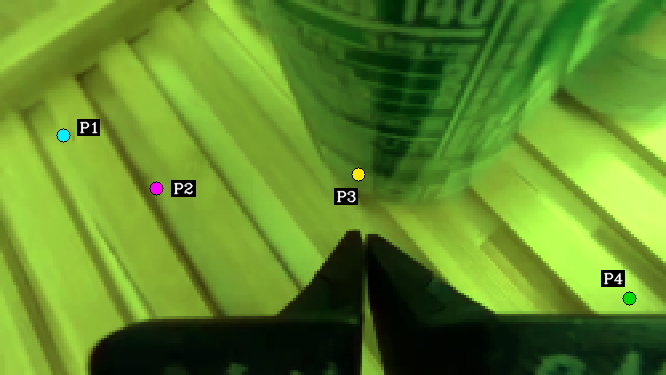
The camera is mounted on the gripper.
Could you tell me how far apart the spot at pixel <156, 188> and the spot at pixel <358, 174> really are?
~8.2 centimeters
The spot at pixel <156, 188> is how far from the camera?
~12.9 centimeters
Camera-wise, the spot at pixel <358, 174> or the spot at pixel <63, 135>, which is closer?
the spot at pixel <358, 174>
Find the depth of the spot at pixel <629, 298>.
~10.2 centimeters
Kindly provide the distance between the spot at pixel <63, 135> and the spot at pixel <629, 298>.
~21.5 centimeters
